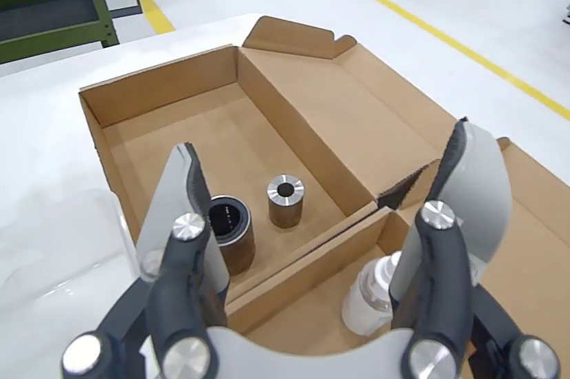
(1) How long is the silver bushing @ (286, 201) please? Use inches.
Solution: 2.4
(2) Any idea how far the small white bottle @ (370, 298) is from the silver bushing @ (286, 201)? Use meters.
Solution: 0.132
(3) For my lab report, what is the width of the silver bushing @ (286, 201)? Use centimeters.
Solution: 3.5
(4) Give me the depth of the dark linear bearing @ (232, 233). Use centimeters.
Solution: 28.8
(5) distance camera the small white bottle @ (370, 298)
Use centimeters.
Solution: 24.2
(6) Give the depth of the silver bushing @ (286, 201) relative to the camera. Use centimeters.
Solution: 33.7
